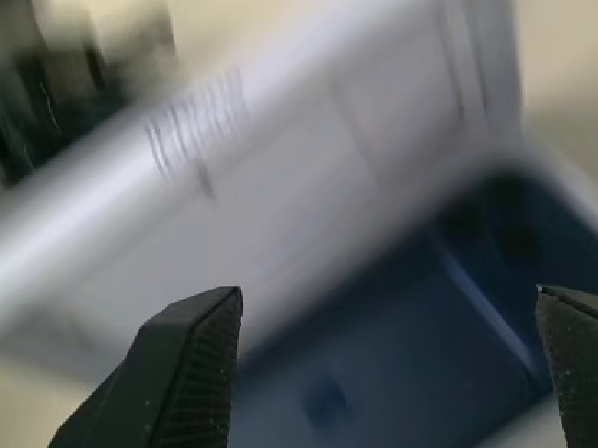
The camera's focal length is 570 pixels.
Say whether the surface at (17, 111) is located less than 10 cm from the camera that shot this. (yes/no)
no
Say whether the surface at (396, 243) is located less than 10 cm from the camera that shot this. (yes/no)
no
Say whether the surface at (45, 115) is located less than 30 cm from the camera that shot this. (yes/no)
yes
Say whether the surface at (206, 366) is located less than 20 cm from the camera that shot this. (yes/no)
yes
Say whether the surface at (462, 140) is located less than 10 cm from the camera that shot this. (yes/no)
no
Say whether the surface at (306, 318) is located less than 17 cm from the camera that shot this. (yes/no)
no
